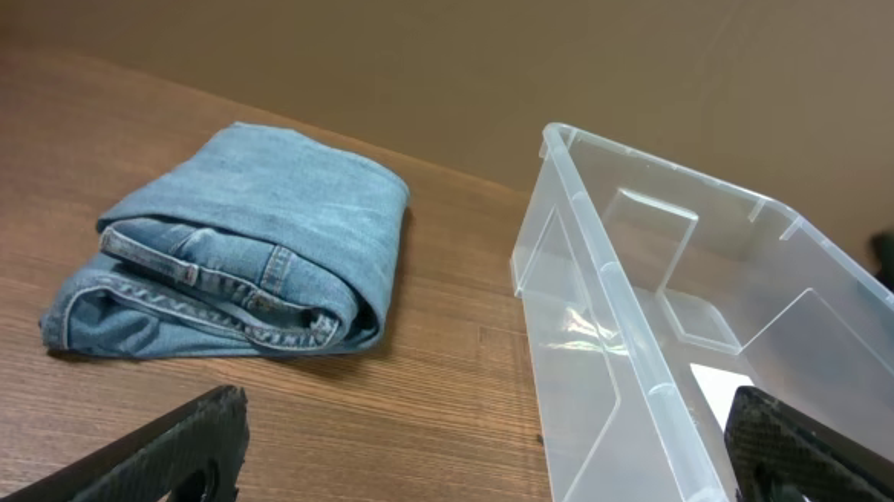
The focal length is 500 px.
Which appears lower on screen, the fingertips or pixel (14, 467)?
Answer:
pixel (14, 467)
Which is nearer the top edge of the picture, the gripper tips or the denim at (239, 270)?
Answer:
the denim at (239, 270)
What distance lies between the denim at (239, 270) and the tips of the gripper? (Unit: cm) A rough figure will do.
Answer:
24 cm
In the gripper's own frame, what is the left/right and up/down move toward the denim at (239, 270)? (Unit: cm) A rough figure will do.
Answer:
left by 14 cm and down by 7 cm
